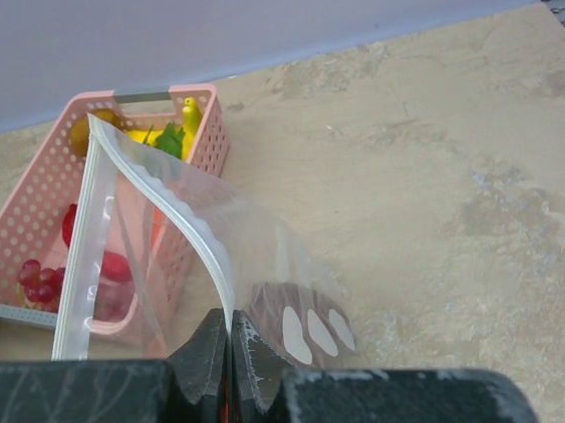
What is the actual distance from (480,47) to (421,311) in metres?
0.353

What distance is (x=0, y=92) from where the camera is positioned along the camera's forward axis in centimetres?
64.3

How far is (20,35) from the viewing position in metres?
0.572

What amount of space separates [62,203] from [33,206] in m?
0.045

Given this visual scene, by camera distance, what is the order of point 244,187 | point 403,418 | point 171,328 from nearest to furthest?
point 403,418
point 171,328
point 244,187

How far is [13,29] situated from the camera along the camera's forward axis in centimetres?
56.4

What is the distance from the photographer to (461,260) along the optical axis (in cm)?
40.5

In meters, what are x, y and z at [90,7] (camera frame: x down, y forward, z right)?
(-0.271, 0.551, -0.254)

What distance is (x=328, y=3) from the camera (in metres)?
0.579

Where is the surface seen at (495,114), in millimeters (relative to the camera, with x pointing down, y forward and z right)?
(-104, 491, 226)

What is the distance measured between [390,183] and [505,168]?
0.108m

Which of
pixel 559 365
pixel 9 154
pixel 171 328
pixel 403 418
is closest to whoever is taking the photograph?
pixel 403 418

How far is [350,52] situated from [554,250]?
351 mm

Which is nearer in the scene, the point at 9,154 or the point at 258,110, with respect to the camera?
the point at 258,110

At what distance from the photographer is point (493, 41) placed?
55.8 centimetres

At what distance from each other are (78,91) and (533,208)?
0.623m

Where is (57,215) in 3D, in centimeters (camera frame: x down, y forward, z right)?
(0.4, 51.3, -27.9)

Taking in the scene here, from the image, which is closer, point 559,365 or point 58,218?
point 559,365

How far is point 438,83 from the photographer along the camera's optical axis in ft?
1.754

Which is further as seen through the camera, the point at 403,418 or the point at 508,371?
the point at 508,371

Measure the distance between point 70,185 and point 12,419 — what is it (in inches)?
22.25

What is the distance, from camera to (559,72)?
508mm

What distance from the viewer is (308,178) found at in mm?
492
